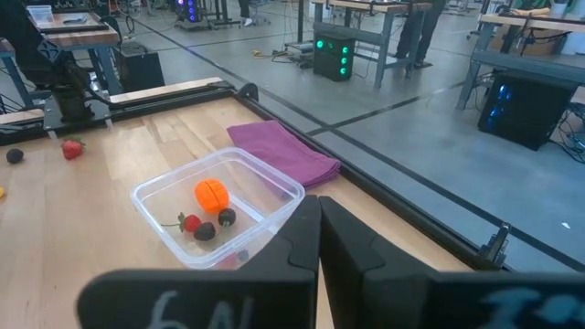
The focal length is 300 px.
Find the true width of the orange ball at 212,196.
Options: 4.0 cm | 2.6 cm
4.0 cm
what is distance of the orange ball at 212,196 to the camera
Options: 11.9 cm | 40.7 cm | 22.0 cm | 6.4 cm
40.7 cm
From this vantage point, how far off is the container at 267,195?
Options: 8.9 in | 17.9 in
17.9 in
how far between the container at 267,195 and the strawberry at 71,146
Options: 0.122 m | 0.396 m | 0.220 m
0.396 m
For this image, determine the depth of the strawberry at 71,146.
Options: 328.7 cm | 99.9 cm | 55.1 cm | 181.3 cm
55.1 cm
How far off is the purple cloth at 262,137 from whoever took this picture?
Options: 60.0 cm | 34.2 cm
60.0 cm
